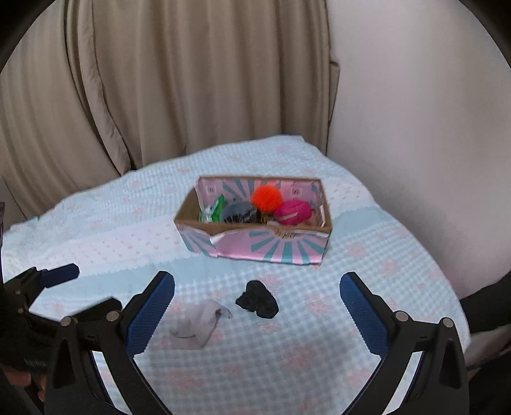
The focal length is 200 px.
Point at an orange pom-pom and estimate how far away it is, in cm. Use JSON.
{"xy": [266, 197], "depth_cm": 44.8}
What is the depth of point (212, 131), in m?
0.861
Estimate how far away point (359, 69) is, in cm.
52.9
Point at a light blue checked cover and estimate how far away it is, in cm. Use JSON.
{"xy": [394, 284], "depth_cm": 32.1}
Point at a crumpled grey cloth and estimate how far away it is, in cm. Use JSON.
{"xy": [198, 322], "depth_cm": 30.8}
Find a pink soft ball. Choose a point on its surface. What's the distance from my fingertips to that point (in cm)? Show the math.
Where the fingertips would meet: at (256, 272), depth ≈ 12.9 cm
Pink soft ball: at (293, 212), depth ≈ 39.8 cm
Forward = object depth - fingertip depth = 39.8 - 12.9 = 26.9 cm
Right of the fingertips ≈ 7.8 cm
Down from the fingertips ≈ -4.8 cm
Total distance = √(forward² + right² + down²) = √(26.9² + 7.8² + (-4.8)²) = 28.4 cm
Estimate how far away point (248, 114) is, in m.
0.827
